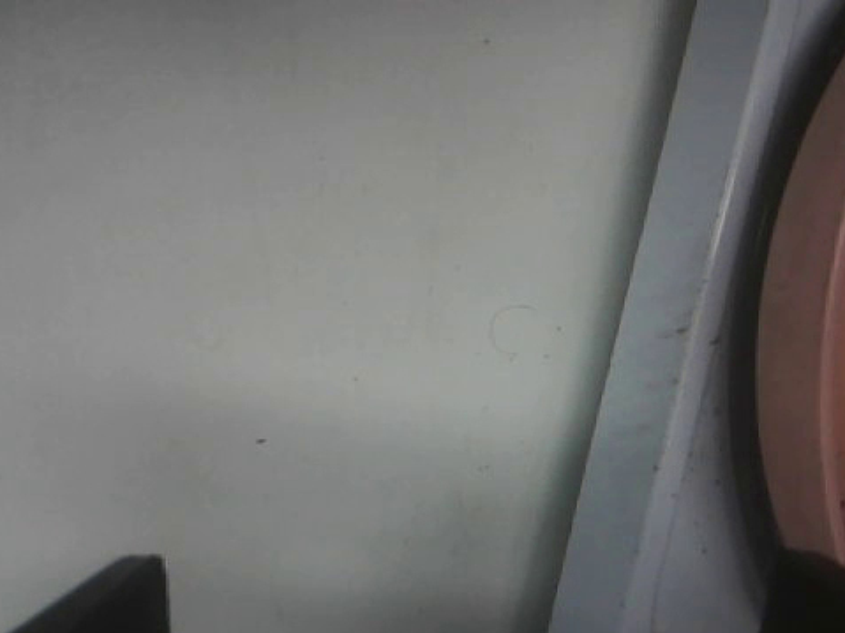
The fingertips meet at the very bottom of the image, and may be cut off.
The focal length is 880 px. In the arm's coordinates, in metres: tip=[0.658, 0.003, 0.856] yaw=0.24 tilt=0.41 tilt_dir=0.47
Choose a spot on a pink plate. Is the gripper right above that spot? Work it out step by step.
Pink plate: pixel (817, 468)
Where the gripper would land: (290, 410)
Offset right in the picture: about 0.090 m
Offset up in the picture: about -0.001 m
Picture right, in the arm's axes = (cos(yaw), sin(yaw)) = (cos(0.24), sin(0.24)) = (0.971, 0.238)
Picture up, in the arm's axes = (-sin(yaw), cos(yaw)) = (-0.238, 0.971)
Move = offset right * picture right + offset up * picture up = 0.090 * (0.971, 0.238) + (-0.001) * (-0.238, 0.971) = (0.088, 0.020) m
Target = tip + move = (0.658, 0.003) + (0.088, 0.020) = (0.746, 0.023) m
Distance to move = sqrt(0.088^2 + 0.020^2) = 0.090 m
Lined up (within 0.02 m)? 0.090 >= 0.02, so no
